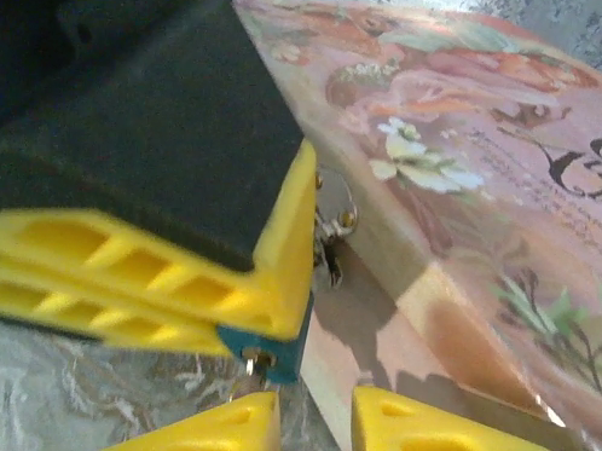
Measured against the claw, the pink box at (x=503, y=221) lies right.
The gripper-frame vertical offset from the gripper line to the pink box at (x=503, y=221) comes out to 23 mm up.
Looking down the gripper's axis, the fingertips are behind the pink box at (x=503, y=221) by 41 mm.
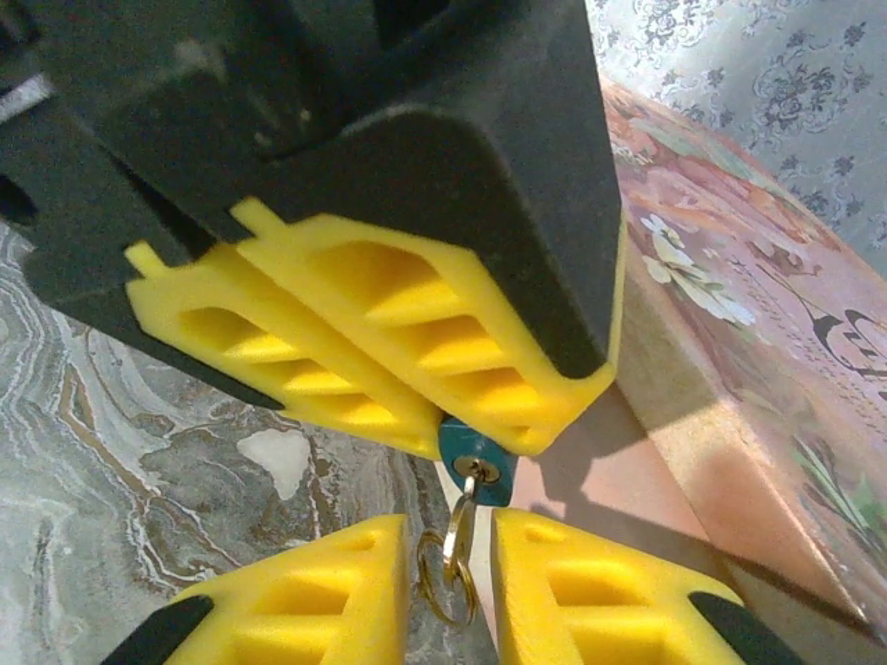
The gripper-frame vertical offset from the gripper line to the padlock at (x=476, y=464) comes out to 17 mm up.
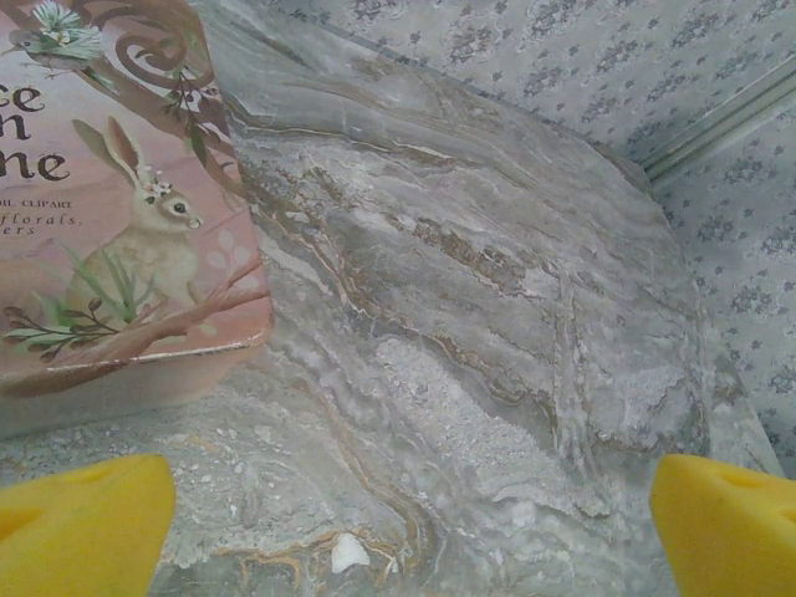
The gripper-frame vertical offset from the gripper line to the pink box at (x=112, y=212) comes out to 25 mm up.
